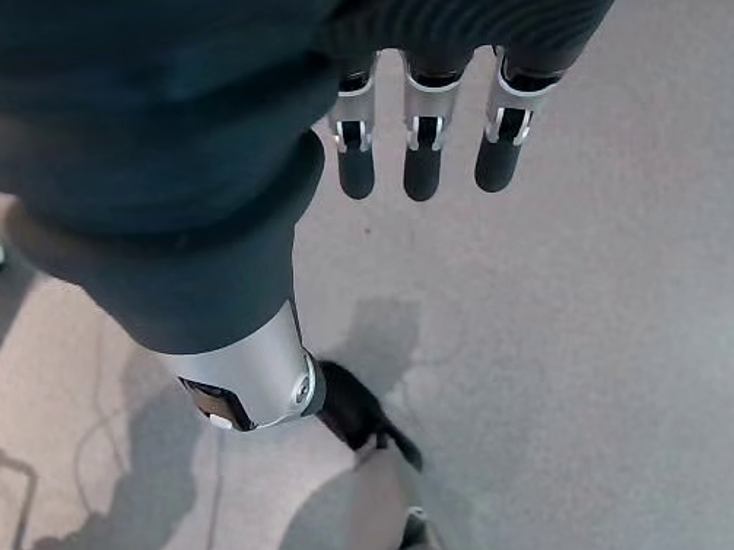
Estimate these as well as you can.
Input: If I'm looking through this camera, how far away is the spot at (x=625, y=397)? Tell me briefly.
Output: Approximately 61.7 cm.
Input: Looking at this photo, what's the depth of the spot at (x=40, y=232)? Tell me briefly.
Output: Looks like 8.6 cm.
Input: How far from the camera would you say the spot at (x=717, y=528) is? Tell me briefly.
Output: Maybe 58.0 cm.
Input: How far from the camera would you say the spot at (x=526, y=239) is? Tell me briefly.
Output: About 66.7 cm from the camera.
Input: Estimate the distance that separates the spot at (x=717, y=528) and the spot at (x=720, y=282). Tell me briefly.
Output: It comes to 32.8 cm.
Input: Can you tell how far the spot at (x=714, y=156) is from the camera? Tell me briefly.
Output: Its depth is about 69.4 cm.
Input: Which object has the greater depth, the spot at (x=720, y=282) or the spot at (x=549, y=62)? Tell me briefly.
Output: I'd go with the spot at (x=720, y=282).
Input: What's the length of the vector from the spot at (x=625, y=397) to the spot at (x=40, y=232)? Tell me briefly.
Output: Roughly 69.2 cm in a straight line.
